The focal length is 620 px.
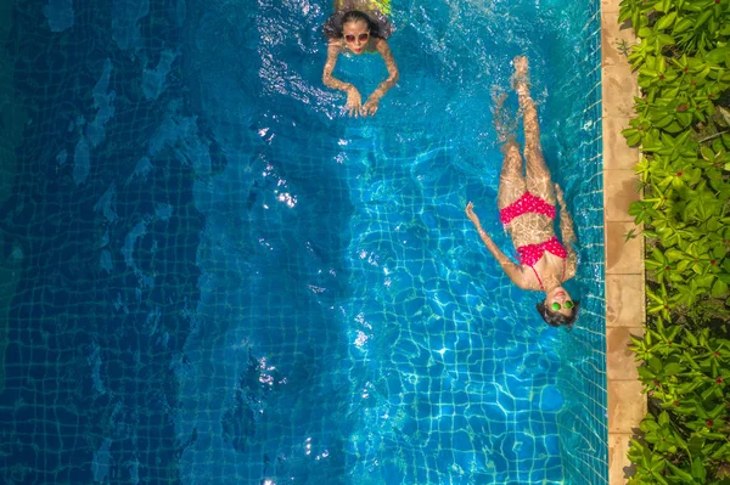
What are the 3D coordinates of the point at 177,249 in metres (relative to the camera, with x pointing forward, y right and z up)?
(5.36, -1.63, -0.06)

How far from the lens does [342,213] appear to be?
217 inches

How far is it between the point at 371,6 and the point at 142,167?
8.00 feet

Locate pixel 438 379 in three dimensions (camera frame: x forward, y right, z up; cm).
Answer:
(536, 64, -119)

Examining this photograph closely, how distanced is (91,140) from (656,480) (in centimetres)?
520

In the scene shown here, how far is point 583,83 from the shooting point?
5.01m

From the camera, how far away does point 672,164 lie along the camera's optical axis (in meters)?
4.05

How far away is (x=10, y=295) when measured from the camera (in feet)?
17.9

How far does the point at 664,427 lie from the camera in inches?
162

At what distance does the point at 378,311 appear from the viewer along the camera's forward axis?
5.42 metres

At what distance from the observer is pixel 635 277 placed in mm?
4504

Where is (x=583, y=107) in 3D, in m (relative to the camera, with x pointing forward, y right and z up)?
(4.98, 1.76, 1.09)

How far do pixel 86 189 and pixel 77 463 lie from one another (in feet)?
7.71

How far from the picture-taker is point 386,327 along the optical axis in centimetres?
541

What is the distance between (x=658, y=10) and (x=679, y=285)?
1.81 m

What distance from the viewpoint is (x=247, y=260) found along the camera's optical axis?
538 centimetres

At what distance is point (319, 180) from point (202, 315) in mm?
1553

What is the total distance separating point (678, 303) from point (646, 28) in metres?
1.88
